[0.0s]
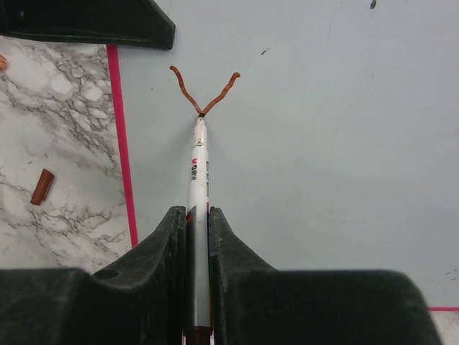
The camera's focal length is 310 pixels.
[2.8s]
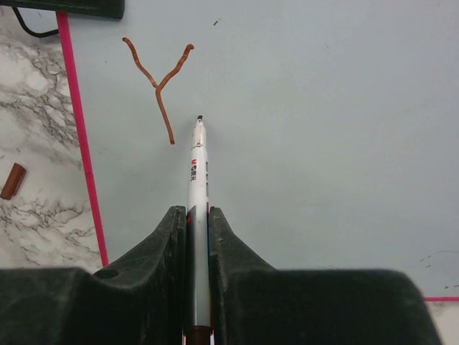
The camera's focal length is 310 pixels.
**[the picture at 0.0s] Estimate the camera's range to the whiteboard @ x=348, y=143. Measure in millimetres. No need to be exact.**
218mm

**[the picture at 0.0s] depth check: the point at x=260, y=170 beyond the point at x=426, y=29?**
yes

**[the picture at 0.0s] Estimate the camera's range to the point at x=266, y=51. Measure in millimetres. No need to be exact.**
179mm

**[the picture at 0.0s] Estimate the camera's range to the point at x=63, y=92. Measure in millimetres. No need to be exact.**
391mm

